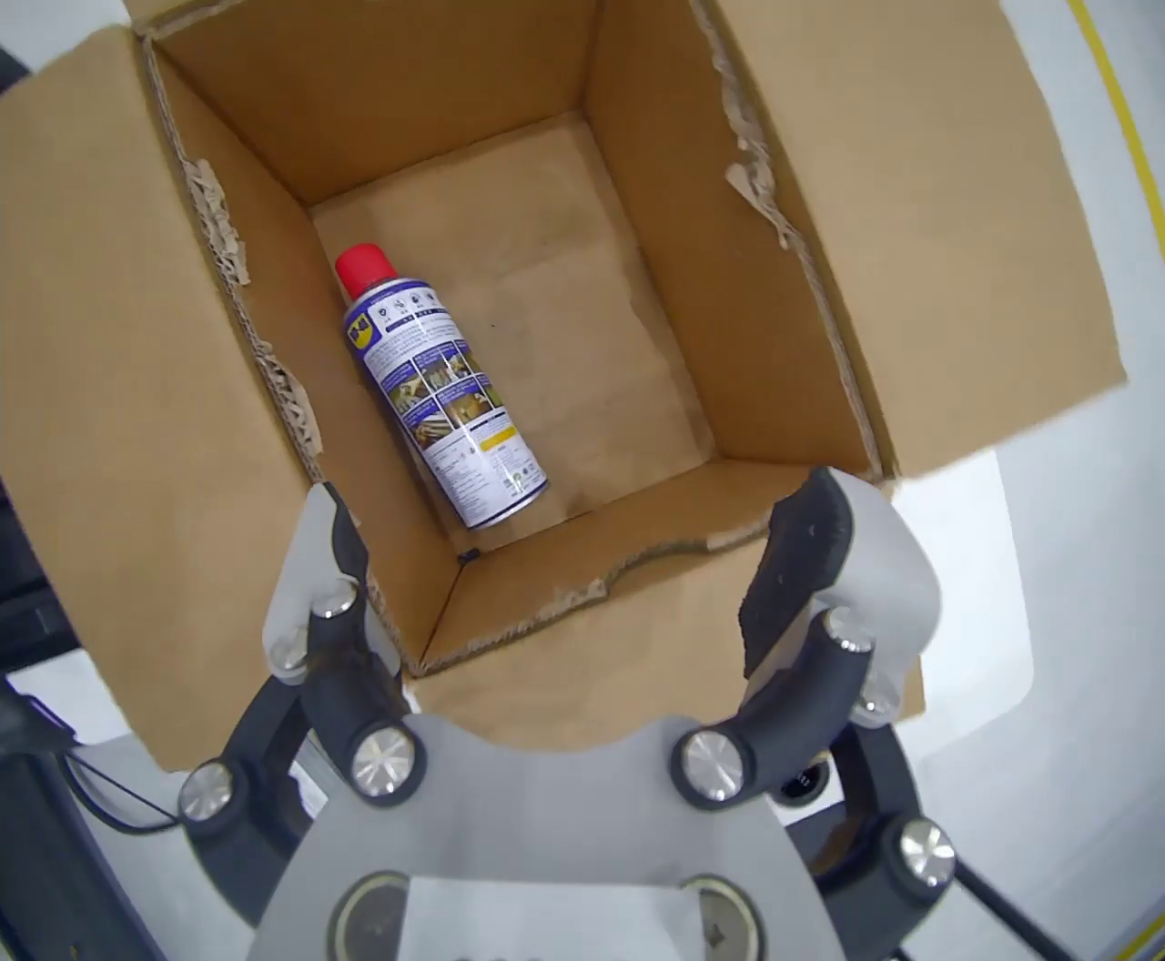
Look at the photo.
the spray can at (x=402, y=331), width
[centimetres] 5.8 cm
